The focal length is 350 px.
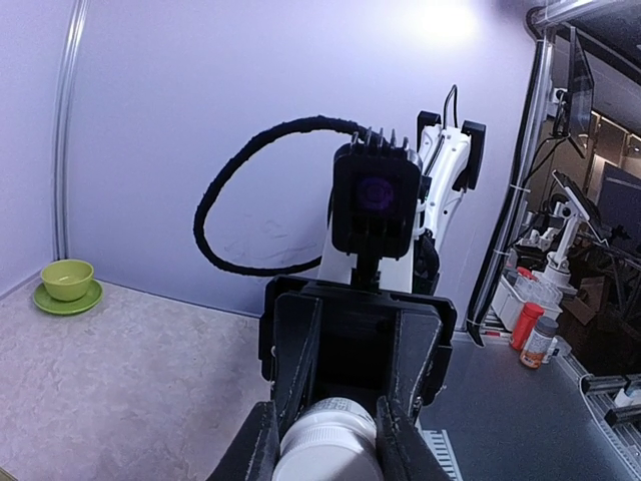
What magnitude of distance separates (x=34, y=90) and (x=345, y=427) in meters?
0.833

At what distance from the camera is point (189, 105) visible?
2.116 feet

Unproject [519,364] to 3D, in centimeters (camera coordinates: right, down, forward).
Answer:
(43.2, 27.0, 66.1)

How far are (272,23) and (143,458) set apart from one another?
0.737 meters

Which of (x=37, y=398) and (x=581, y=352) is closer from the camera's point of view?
(x=37, y=398)

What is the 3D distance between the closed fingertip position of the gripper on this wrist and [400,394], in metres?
0.037

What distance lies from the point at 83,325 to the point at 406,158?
2.056ft

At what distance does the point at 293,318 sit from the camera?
0.151 m

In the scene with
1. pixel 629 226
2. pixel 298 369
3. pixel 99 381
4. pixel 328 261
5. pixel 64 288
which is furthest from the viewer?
pixel 629 226

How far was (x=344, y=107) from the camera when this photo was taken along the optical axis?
2.117ft

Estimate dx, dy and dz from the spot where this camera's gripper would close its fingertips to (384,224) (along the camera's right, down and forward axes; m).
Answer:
(0.024, -0.057, 0.051)

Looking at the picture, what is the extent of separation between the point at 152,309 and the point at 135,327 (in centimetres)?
7.1

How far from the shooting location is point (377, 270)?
6.86 inches

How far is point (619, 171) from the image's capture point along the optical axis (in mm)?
3095

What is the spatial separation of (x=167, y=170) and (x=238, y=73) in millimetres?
248

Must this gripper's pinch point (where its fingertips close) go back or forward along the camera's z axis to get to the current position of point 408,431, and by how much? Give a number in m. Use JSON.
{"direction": "back", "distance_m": 0.021}

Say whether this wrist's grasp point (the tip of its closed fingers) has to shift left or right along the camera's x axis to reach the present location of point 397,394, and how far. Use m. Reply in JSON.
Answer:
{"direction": "right", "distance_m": 0.026}

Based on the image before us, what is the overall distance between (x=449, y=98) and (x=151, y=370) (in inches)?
28.00

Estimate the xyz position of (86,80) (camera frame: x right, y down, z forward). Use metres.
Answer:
(-0.533, -0.363, 0.621)

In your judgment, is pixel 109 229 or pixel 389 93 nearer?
pixel 389 93

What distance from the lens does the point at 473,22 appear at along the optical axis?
1.905ft

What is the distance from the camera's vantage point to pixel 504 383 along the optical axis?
1.932ft

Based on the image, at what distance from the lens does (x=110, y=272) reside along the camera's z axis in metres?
0.760

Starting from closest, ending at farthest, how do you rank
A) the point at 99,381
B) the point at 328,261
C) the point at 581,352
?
the point at 328,261 → the point at 99,381 → the point at 581,352

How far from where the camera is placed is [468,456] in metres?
0.409

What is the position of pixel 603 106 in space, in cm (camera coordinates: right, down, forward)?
(337.0, -160.5, 307.9)

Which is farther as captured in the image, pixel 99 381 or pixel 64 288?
pixel 64 288
